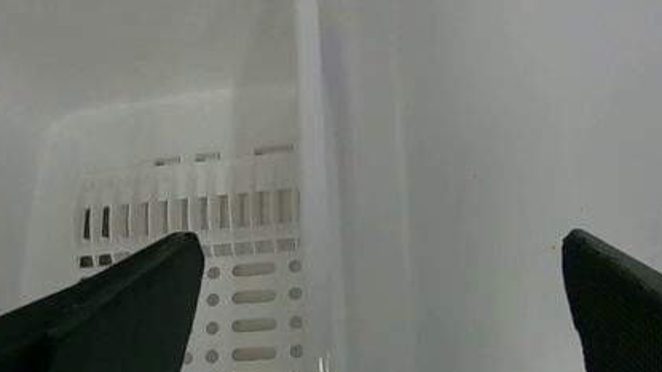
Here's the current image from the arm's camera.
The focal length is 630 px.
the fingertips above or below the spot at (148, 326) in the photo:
above
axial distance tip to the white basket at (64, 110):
251 mm
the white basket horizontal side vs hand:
left
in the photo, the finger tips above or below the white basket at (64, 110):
below
